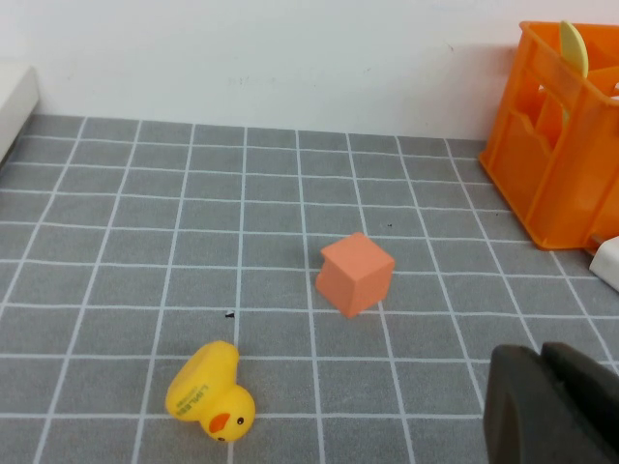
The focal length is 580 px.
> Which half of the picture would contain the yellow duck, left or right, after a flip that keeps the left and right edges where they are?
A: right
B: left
B
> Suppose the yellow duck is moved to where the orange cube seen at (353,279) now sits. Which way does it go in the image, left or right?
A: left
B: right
B
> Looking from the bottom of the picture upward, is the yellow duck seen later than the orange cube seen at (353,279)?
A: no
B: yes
A
